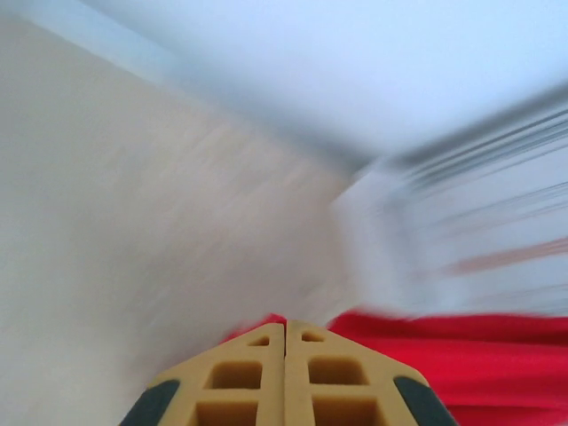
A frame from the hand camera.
Nearer to camera: pixel 52,116, or pixel 51,343?
pixel 51,343

Along the optical axis, what's the offset from pixel 129,389 to pixel 457,116 in metres? Number only.
0.473

Estimate how far from the lens pixel 121,304 is. Give it in metres. Number only.
0.356

What depth does the camera see pixel 508,106 at in metres? Number only.
0.769

Could you estimate how far pixel 172,315 is from the camera in metres? Number only.
0.394

How distant is pixel 51,343 from pixel 52,116 in metres? Number only.
0.230

